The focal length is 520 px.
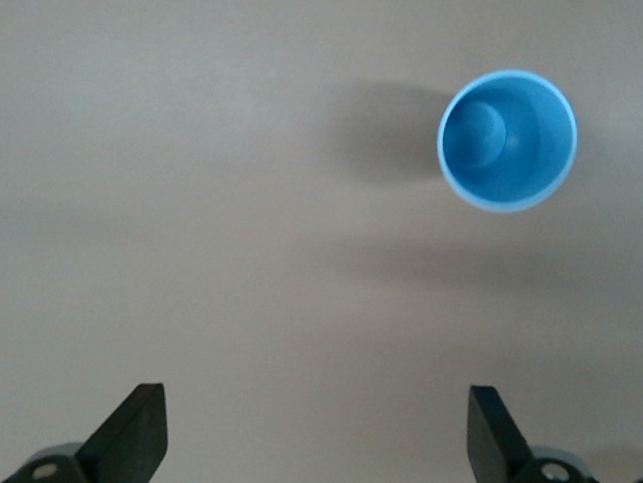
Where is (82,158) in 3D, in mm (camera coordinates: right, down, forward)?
(-192, -67, 422)

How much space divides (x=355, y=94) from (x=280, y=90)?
2.31 inches

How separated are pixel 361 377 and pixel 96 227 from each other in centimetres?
25.7

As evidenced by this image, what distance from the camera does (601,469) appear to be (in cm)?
45.2

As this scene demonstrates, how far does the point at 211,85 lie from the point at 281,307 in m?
0.19

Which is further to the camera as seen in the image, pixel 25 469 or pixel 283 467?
pixel 283 467

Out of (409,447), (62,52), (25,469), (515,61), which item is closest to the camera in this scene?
(25,469)

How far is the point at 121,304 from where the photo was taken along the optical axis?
0.45m

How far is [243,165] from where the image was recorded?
1.355ft

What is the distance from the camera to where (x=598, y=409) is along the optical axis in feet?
1.44

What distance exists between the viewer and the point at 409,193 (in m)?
0.41

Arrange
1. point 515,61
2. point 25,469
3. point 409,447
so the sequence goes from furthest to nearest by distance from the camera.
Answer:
point 409,447, point 515,61, point 25,469

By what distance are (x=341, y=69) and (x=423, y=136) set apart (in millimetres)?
82

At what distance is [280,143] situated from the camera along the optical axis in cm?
40.7

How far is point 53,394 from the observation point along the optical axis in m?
0.47

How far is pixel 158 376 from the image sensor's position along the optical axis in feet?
1.52

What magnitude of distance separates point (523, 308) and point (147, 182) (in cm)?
32.6

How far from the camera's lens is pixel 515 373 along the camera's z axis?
1.434 feet

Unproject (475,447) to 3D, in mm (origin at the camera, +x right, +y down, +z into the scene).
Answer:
(43, 57, 142)

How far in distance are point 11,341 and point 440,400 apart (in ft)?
1.25

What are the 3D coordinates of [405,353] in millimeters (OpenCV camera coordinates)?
(72, 96, 440)

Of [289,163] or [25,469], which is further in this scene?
[289,163]
